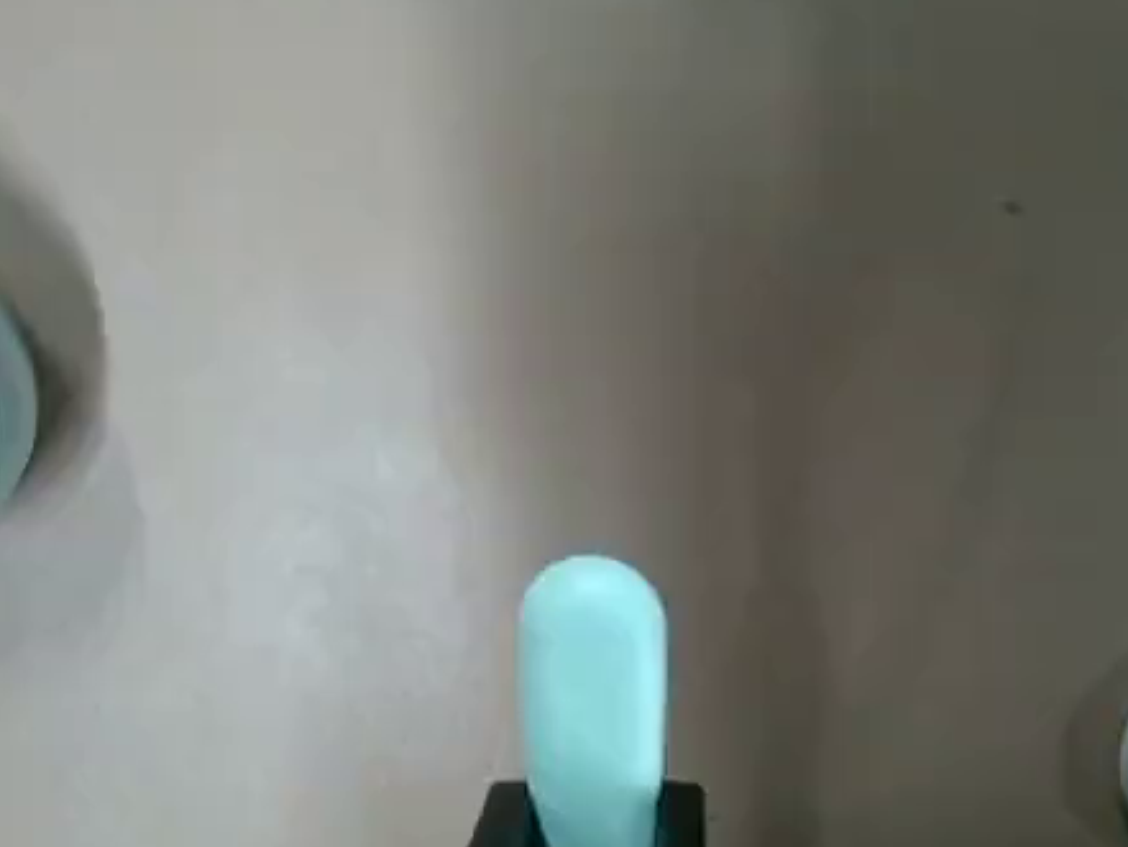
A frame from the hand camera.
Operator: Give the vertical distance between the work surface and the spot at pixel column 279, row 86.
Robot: 0.0 inches
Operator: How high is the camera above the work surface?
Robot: 12.5 inches
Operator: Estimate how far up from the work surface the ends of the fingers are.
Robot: 7.1 inches
